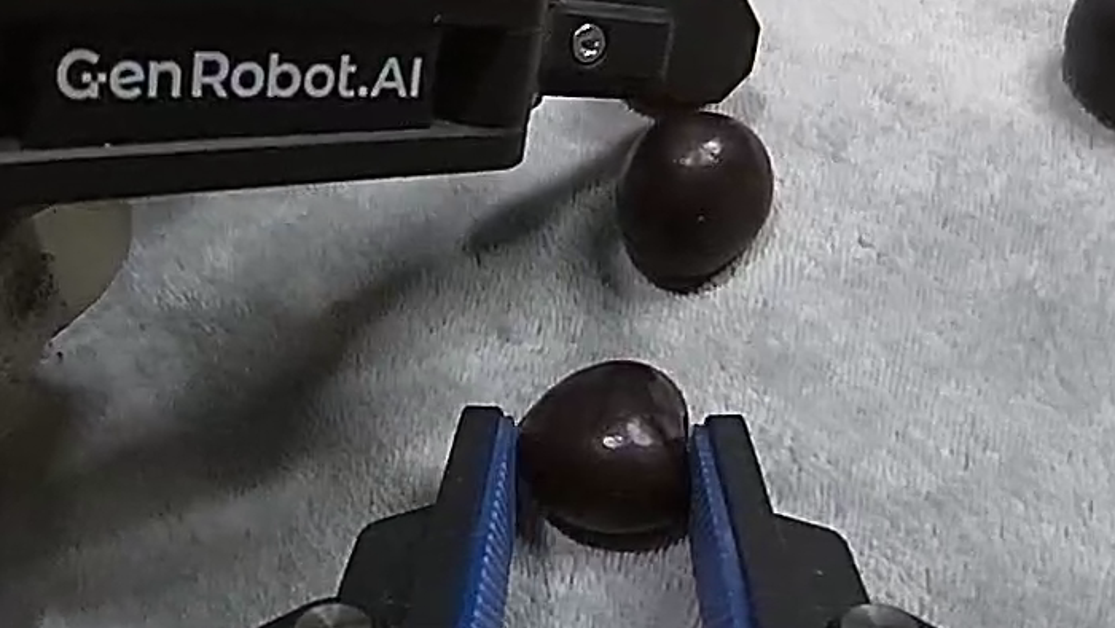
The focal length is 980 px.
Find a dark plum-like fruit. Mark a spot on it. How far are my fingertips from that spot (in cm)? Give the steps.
Where the fingertips would meet: pixel (597, 465), depth ≈ 12.9 cm
Dark plum-like fruit: pixel (604, 448), depth ≈ 11.7 cm
Ahead = object depth - fingertip depth = 11.7 - 12.9 = -1.2 cm
Right of the fingertips ≈ 0.1 cm
Down from the fingertips ≈ -0.5 cm
Distance = sqrt(ahead^2 + right^2 + down^2) = sqrt((-1.2)^2 + 0.1^2 + (-0.5)^2) = 1.3 cm
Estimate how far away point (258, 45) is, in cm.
7.6
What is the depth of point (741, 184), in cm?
14.1
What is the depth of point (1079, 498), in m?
0.116
